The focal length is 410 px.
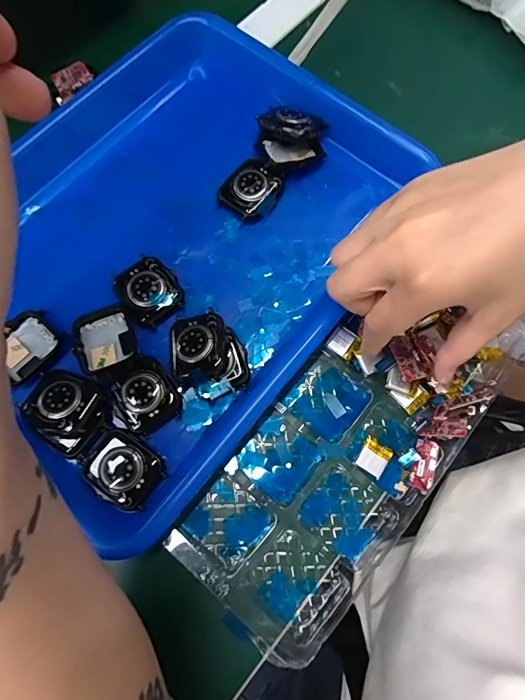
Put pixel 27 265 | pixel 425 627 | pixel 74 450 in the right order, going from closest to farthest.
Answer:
pixel 425 627, pixel 74 450, pixel 27 265

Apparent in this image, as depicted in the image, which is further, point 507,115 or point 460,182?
point 507,115

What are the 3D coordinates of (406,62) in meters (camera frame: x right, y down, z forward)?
(0.140, -0.278, 0.400)

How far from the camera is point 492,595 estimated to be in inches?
8.46

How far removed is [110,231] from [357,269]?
0.585 ft

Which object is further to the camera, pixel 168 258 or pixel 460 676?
pixel 168 258

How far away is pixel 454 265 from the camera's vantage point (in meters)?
0.179

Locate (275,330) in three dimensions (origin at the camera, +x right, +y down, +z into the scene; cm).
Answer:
(0.8, -1.3, 27.5)

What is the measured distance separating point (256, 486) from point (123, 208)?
0.698 ft

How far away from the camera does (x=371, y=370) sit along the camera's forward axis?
0.908 feet

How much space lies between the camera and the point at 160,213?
296 mm

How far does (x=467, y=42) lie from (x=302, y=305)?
1.002 feet

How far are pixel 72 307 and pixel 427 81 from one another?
0.384 m

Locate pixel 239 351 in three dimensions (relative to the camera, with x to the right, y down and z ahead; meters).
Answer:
(-0.014, 0.001, 0.262)

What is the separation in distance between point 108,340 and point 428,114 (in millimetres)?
368

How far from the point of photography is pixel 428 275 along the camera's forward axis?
0.598 feet

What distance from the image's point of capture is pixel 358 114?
0.298 metres

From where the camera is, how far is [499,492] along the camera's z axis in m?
0.264

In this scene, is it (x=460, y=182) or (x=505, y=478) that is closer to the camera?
(x=460, y=182)

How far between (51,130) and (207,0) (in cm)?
198.1

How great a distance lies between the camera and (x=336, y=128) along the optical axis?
1.007 ft

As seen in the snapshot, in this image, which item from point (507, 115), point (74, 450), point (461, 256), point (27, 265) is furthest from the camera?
point (507, 115)

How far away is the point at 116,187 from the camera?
300 millimetres
